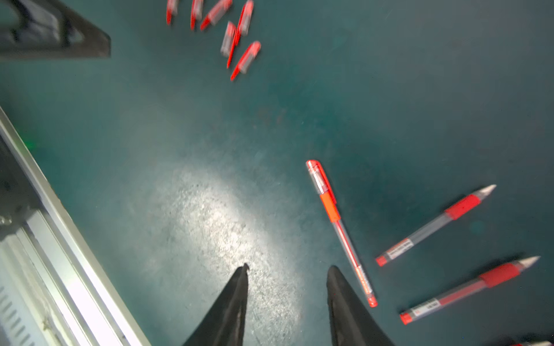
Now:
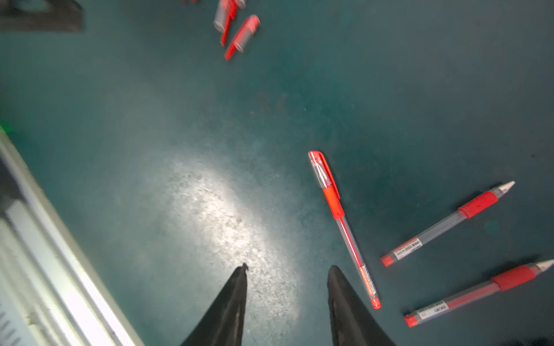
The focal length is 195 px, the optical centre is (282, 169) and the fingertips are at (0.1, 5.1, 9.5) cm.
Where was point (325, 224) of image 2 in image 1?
[323, 227]
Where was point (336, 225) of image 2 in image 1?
[333, 228]
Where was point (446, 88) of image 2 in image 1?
[430, 101]
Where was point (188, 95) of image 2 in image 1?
[196, 112]
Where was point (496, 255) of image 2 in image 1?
[482, 253]
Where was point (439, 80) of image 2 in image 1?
[424, 94]
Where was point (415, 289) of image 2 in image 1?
[409, 287]
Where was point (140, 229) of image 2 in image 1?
[151, 235]
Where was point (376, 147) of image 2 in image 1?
[368, 155]
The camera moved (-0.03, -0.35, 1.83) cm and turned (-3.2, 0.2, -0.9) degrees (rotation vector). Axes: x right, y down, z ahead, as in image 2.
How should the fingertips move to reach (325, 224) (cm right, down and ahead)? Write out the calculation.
Match in image 1: (323, 227)
Lens distortion: small
Without the rotation = (323, 227) rotated by (3.2, -0.2, 0.9) degrees = (321, 216)
Parallax in y = 216 - 224 = -8 px, too small to triangulate
Estimated depth ≈ 19.3 cm
Right of the camera ≈ 4.3 cm
Down from the camera ≈ 5.1 cm
Offset = (right, down, depth) - fingertips = (4.3, 5.1, 19.3) - (0.1, 5.1, 9.5) = (4.2, 0.0, 9.8) cm
Between the fingers? no
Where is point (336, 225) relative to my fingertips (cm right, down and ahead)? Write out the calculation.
Match in image 1: (333, 228)
Lens distortion: small
Without the rotation = (333, 228) rotated by (3.2, -0.2, 0.9) degrees = (331, 217)
Parallax in y = 217 - 225 = -8 px, too small to triangulate
Estimated depth ≈ 19.2 cm
Right of the camera ≈ 5.3 cm
Down from the camera ≈ 5.2 cm
Offset = (right, down, depth) - fingertips = (5.3, 5.2, 19.2) - (0.1, 5.1, 9.5) = (5.2, 0.1, 9.7) cm
Between the fingers? no
